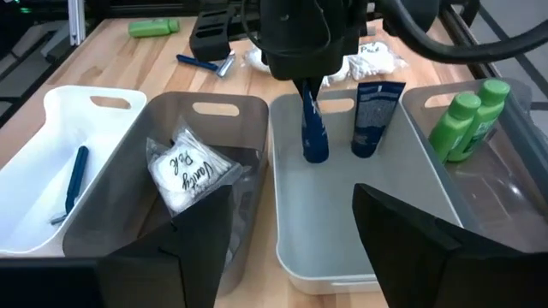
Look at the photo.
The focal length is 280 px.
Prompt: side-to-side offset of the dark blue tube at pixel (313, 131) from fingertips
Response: The horizontal offset in the image from the tool tip to the dark blue tube at pixel (313, 131) is 3.2 cm right.

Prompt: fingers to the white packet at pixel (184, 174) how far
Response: The Euclidean distance from the gripper fingertips to the white packet at pixel (184, 174) is 21.8 cm.

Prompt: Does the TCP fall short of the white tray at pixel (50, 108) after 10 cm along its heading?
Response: yep

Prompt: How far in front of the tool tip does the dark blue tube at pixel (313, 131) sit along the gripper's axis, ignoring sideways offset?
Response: Moving straight along its axis, the tool tip reaches the level of the dark blue tube at pixel (313, 131) after 18.5 cm.

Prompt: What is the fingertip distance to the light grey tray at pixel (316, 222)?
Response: The distance from the fingertips to the light grey tray at pixel (316, 222) is 19.9 cm.

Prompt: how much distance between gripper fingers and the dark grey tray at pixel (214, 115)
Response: From the fingertips, the distance to the dark grey tray at pixel (214, 115) comes to 25.1 cm.

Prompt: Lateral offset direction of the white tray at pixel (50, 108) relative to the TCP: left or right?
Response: Aligning the TCP with the white tray at pixel (50, 108) requires a shift to the left.

